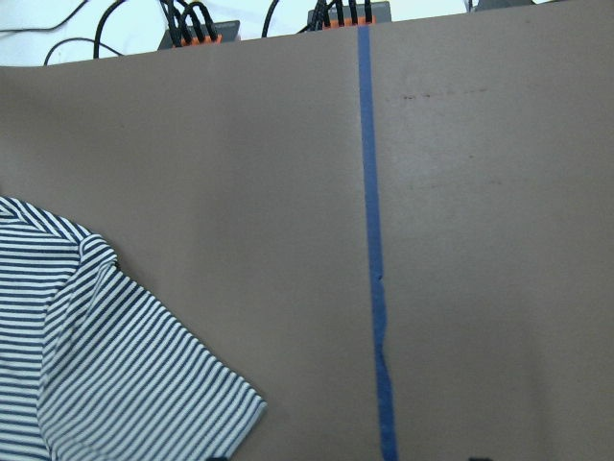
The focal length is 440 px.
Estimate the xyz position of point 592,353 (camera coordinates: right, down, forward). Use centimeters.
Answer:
(18.3, 8.0, 28.4)

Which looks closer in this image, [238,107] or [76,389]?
[76,389]

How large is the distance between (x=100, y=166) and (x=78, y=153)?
0.028 metres

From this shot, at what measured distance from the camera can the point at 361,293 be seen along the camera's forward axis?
0.318 metres

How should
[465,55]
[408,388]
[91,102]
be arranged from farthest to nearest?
1. [91,102]
2. [465,55]
3. [408,388]

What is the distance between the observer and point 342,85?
0.375 metres

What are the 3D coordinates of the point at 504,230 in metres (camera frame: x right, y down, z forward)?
(0.140, 0.001, 0.317)

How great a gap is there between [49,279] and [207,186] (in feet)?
0.480

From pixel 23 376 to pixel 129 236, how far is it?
12.9 cm

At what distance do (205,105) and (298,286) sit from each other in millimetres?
183

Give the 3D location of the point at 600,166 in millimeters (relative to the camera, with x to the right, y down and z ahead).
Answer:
(212, -45, 322)

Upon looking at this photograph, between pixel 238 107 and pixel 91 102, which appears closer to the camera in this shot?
pixel 238 107

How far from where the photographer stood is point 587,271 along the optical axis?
0.986ft

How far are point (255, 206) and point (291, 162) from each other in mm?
46

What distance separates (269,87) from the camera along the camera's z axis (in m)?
0.385

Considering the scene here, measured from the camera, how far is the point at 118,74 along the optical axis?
16.29 inches

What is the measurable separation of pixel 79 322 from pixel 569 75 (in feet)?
1.390

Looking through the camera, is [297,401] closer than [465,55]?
Yes

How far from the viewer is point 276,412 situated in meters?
0.301

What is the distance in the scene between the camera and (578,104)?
339 millimetres

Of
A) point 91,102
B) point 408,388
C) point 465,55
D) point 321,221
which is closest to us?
point 408,388

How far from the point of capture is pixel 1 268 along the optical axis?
0.367m

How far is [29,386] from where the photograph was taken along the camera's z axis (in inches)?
12.98
